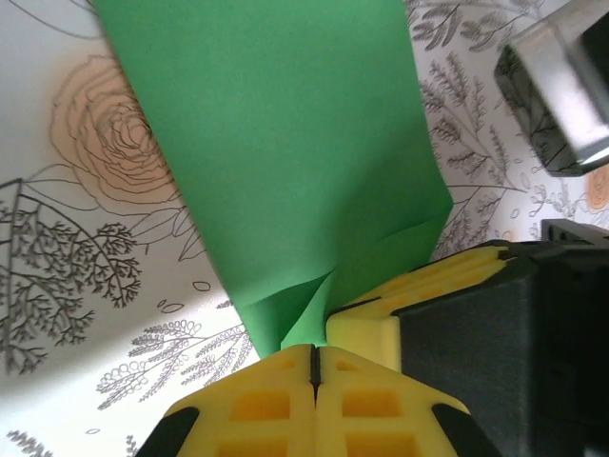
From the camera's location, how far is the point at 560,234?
12.5 centimetres

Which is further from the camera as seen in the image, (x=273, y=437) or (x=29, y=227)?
(x=29, y=227)

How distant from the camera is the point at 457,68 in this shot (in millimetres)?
151

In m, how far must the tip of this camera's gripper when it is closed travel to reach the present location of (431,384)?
0.033

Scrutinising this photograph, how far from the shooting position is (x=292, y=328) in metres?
0.130

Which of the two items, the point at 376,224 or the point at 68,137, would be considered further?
the point at 376,224

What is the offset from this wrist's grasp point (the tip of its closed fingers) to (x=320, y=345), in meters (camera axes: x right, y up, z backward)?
(0.003, -0.008, -0.043)

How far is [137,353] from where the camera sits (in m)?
0.105

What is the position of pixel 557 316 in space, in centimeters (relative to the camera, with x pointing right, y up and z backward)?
(6.3, -2.2, -9.2)

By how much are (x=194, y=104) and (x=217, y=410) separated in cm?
7.8

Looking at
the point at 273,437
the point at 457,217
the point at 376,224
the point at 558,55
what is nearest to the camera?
the point at 273,437

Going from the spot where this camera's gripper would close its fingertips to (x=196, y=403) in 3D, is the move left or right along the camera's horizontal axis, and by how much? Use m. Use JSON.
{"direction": "left", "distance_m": 0.022}

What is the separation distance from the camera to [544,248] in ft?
0.348

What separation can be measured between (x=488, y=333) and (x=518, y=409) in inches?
0.81

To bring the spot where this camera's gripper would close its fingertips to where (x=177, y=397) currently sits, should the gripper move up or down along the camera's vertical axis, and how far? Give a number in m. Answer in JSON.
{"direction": "down", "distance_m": 0.018}

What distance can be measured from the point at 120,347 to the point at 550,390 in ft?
0.380

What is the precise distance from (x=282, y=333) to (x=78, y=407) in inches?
2.43

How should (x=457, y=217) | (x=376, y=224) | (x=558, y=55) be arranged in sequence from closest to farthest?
(x=558, y=55)
(x=376, y=224)
(x=457, y=217)

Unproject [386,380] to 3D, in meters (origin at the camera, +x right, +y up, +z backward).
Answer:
(0.015, -0.029, -0.072)

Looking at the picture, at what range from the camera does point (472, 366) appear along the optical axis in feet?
0.312

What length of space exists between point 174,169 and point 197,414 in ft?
0.212

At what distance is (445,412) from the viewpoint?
0.061m

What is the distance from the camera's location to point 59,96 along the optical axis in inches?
3.43

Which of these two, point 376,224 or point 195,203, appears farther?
point 376,224

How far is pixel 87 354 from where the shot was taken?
9.9cm

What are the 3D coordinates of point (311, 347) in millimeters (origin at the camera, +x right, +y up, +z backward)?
(1, -28, -88)
